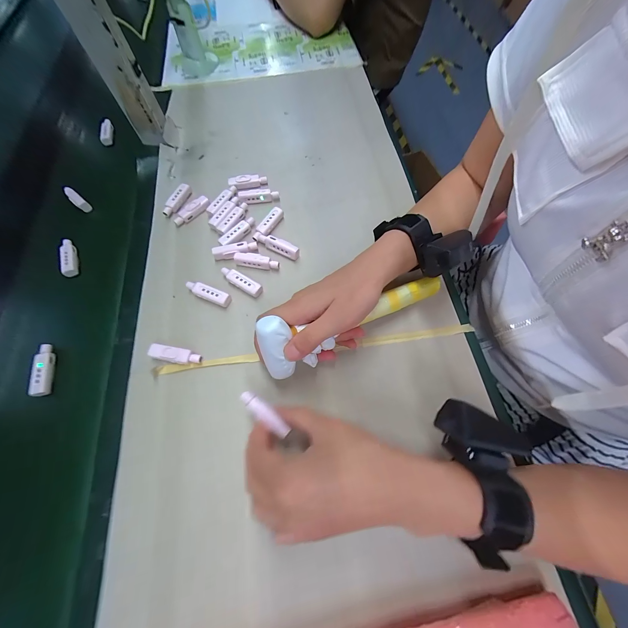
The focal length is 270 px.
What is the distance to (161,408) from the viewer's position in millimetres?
295

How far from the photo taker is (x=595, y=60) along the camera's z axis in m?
0.16

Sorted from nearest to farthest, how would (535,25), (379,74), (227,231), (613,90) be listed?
(613,90)
(535,25)
(227,231)
(379,74)

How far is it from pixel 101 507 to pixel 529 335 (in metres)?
0.44

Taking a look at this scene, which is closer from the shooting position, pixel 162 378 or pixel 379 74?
pixel 162 378

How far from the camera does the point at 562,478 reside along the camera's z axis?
0.21 metres

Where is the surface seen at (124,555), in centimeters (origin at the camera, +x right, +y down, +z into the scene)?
(-16.2, 20.5, 23.3)

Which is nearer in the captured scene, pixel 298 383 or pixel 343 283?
pixel 343 283

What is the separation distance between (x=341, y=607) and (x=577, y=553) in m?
0.17

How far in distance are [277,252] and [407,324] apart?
0.604ft

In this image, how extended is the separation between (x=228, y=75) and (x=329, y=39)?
23.3 centimetres

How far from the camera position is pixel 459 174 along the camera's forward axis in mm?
331

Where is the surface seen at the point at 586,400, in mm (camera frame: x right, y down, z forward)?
(180, 57, 181)

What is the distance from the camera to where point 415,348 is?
11.99 inches

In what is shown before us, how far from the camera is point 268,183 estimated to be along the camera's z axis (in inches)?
16.27

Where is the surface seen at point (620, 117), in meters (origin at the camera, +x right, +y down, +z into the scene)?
(0.168, -0.107, 0.150)

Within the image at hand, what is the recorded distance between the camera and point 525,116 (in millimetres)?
211

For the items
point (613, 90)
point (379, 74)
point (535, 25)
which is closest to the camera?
point (613, 90)

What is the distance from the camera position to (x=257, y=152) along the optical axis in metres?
0.43

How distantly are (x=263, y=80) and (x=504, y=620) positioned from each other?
77.5 centimetres

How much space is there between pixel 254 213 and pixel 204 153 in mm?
160

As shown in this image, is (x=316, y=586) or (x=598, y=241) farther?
(x=316, y=586)

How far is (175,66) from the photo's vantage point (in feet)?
1.77
